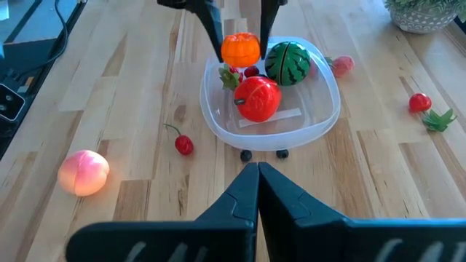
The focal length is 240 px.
- EE-frame vertical error the pink-orange peach at <84, 172>: Down by 8.3 cm
- range to the red cherry at <183, 144> from gripper tips: 21.2 cm
- the green striped melon at <287, 62> horizontal side vs hand: Right
- range to the tupperware at <320, 120> from gripper tips: 24.6 cm
- L/R of the pink-orange peach at <84, 172> w.r.t. gripper: Left
